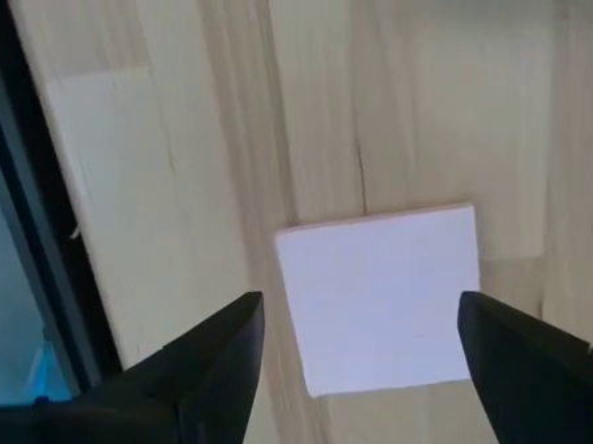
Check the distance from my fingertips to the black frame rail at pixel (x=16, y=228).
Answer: 15.9 cm
